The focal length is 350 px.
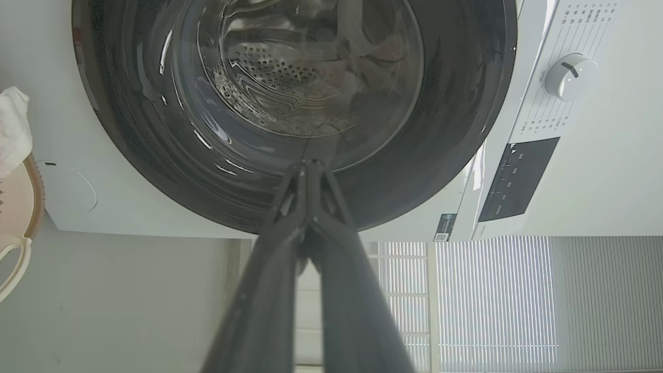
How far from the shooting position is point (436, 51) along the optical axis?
0.383 metres

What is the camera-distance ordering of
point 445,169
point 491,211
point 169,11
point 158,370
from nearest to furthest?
point 169,11, point 445,169, point 491,211, point 158,370

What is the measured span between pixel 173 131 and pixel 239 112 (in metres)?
0.103

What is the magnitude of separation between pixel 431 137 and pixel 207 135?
304 mm

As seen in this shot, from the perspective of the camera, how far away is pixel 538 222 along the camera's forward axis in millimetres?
648

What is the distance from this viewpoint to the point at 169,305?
3.709ft

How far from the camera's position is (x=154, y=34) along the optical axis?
369mm

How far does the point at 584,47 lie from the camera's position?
409 mm

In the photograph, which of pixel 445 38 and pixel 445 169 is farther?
pixel 445 169

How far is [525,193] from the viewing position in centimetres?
56.3

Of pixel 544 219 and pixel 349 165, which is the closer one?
pixel 349 165

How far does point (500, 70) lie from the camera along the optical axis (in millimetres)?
379

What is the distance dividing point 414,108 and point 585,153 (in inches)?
12.23

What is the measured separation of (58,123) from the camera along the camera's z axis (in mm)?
461

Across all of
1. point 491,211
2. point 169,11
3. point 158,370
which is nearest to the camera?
point 169,11

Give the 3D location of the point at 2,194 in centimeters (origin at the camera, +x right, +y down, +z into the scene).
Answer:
(-42.2, 1.2, 41.2)

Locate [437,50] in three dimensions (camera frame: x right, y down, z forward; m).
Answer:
(0.120, -0.154, 0.383)

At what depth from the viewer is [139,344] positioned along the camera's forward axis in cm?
96.9

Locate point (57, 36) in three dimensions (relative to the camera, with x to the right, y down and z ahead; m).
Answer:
(-0.335, -0.182, 0.380)

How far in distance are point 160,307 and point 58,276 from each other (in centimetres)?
46.3

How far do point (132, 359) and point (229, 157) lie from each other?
779mm

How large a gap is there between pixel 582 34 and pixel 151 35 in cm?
50.8
